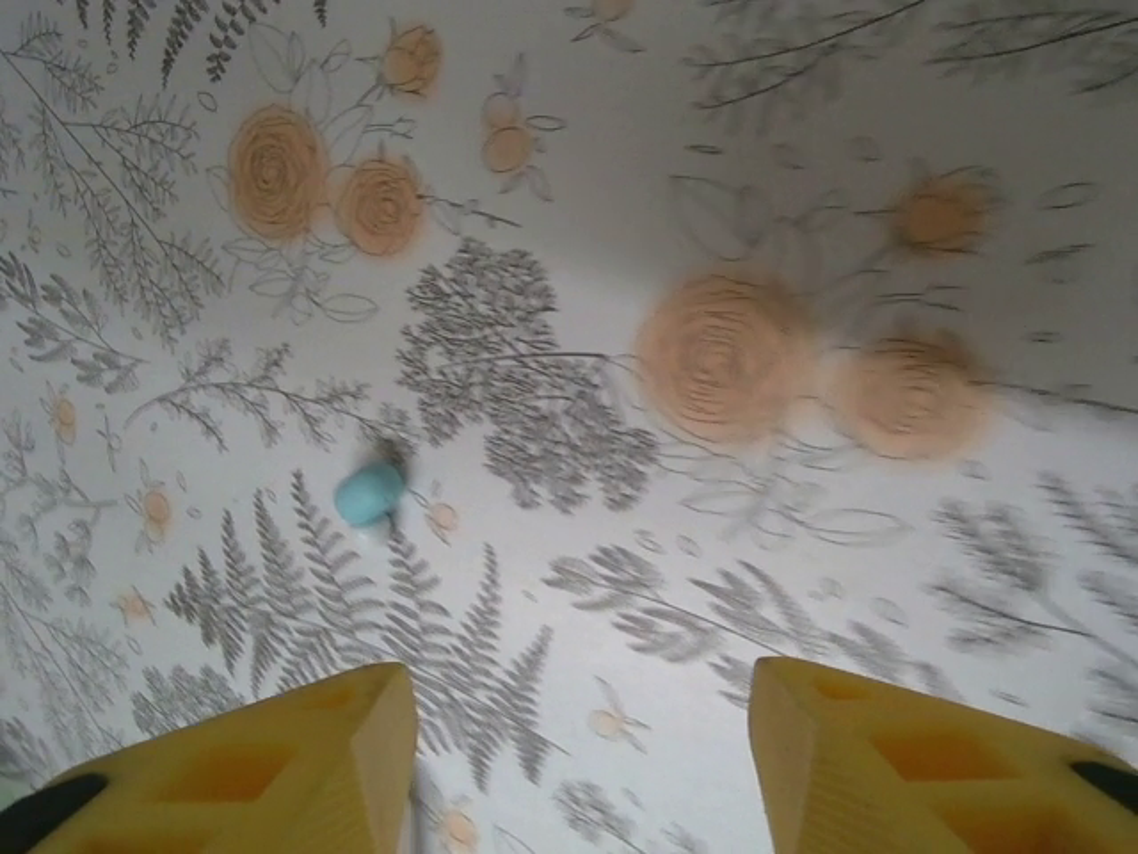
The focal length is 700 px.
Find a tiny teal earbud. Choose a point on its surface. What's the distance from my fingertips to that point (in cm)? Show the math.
Where the fingertips would meet: at (583, 691), depth ≈ 9.3 cm
Tiny teal earbud: at (368, 493), depth ≈ 19.6 cm
Ahead = object depth - fingertip depth = 19.6 - 9.3 = 10.3 cm
Right of the fingertips ≈ -5.9 cm
Down from the fingertips ≈ -1.7 cm
Straight-line distance = √(ahead² + right² + down²) = √(10.3² + (-5.9)² + (-1.7)²) = 12.0 cm
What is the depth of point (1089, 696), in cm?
14.4
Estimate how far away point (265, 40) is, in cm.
20.6
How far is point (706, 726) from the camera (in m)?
0.179
